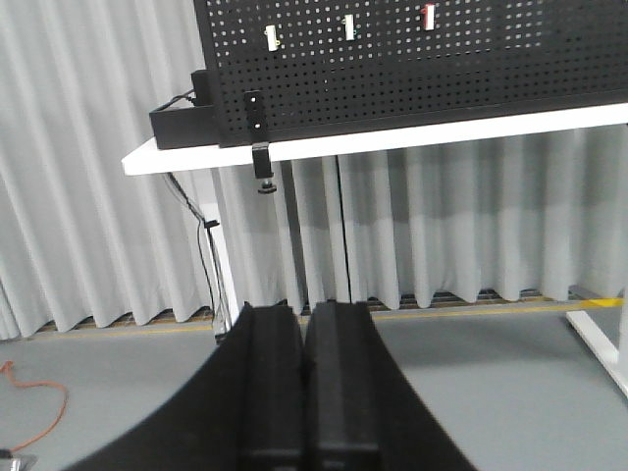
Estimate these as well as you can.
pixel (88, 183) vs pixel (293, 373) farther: pixel (88, 183)
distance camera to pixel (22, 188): 1.72 metres
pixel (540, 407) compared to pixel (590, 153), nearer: pixel (540, 407)
